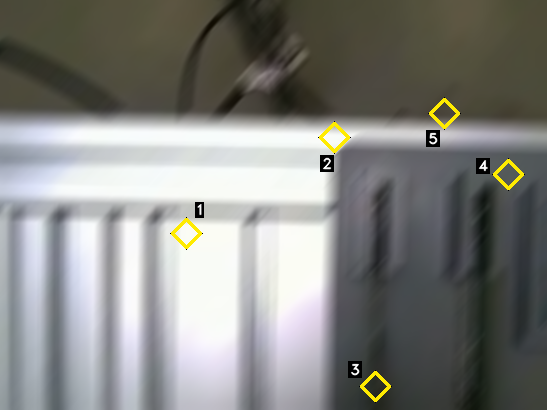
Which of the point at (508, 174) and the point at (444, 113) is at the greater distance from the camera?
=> point at (444, 113)
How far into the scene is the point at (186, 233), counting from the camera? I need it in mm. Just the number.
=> 245
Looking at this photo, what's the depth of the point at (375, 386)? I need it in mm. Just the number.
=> 222
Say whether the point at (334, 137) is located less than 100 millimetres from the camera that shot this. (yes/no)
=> no
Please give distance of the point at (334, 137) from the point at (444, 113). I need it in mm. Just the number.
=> 909
